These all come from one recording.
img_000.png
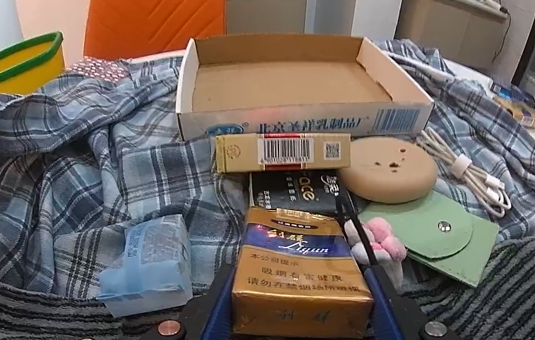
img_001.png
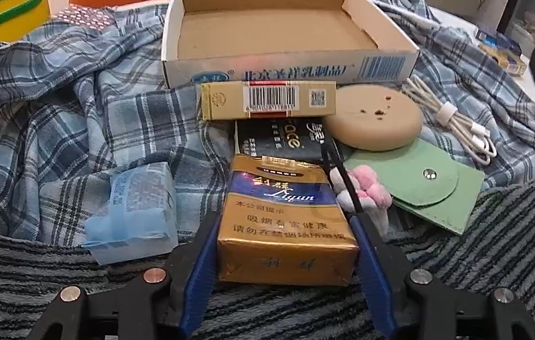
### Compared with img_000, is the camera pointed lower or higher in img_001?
lower

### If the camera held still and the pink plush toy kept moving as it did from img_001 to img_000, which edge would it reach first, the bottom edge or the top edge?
the bottom edge

